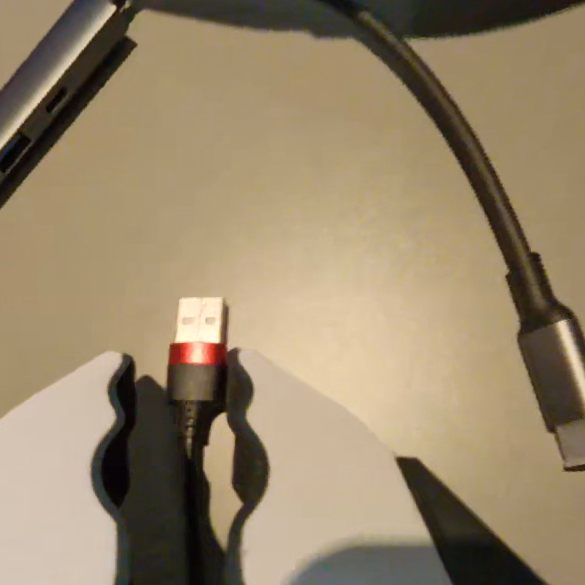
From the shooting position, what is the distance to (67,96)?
172mm

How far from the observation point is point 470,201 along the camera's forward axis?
155 mm

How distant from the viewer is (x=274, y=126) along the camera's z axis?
16.9 cm

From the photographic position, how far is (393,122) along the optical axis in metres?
0.165

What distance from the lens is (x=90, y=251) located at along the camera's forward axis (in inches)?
6.41
